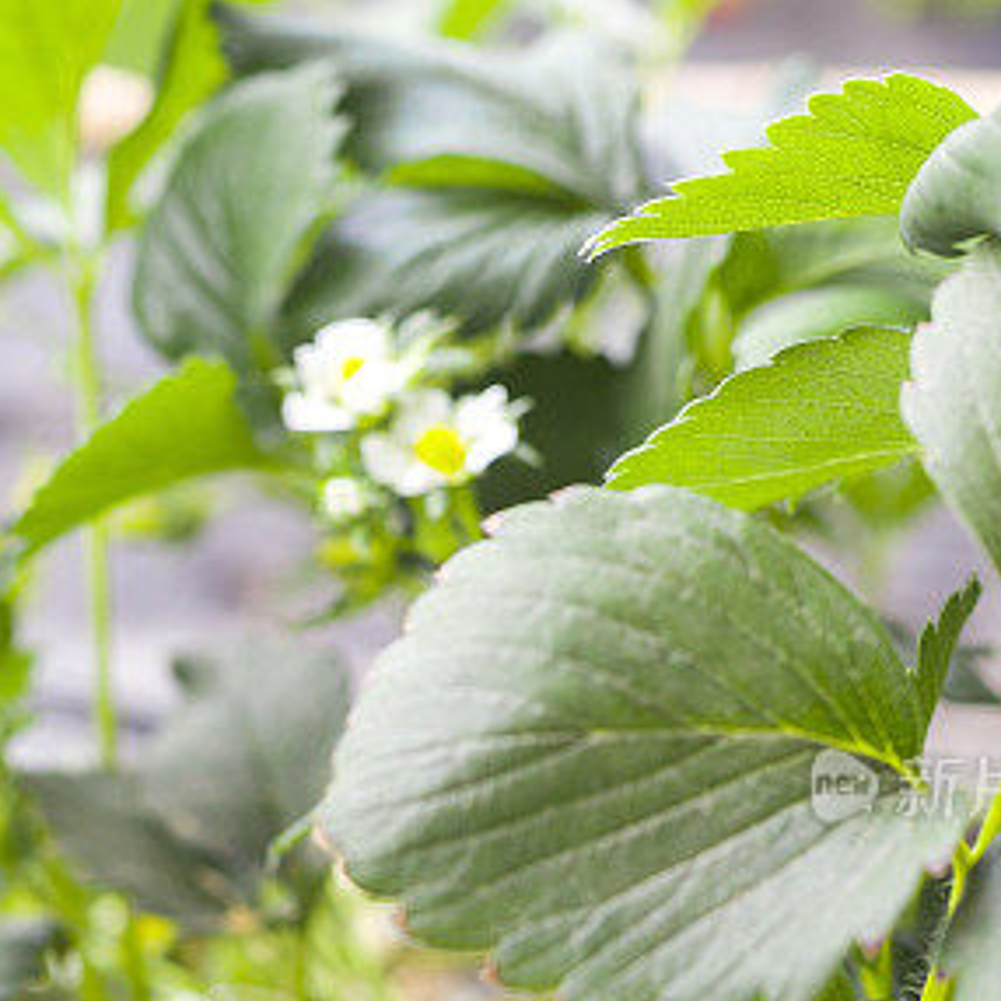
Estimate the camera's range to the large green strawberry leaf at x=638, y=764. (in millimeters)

459 mm

